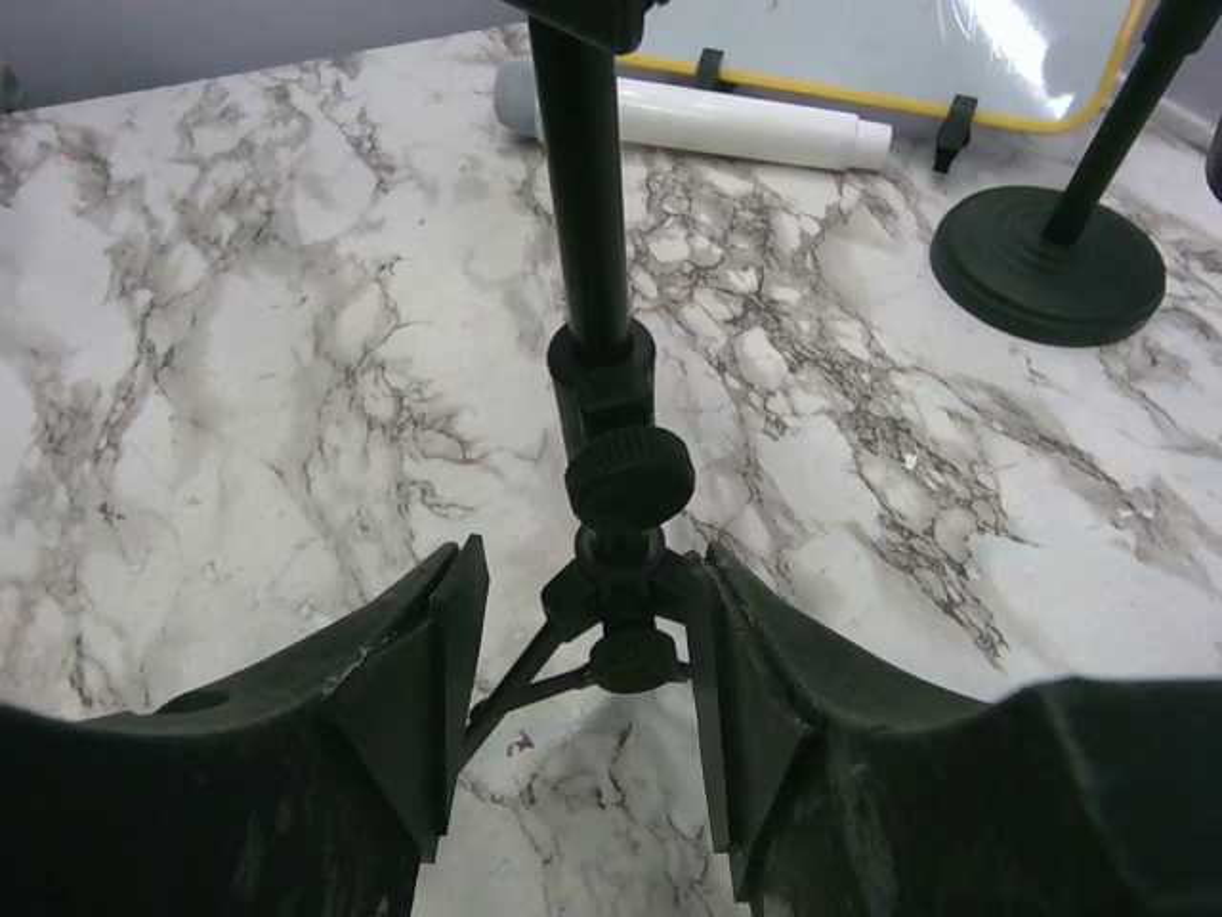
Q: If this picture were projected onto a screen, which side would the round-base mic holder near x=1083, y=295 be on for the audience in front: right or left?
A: right
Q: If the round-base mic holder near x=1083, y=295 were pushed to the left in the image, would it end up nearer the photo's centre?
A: yes
